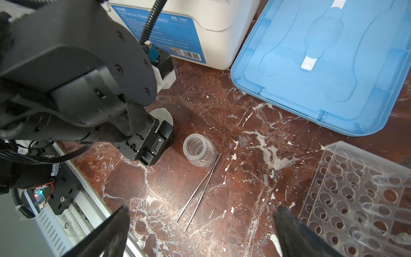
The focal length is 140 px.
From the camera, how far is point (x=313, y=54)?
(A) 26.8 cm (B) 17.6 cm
A
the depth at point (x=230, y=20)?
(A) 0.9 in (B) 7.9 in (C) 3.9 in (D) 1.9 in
B
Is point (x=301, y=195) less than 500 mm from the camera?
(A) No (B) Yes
B
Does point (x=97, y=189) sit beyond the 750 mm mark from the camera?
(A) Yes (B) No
B
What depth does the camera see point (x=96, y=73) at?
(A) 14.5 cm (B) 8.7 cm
B
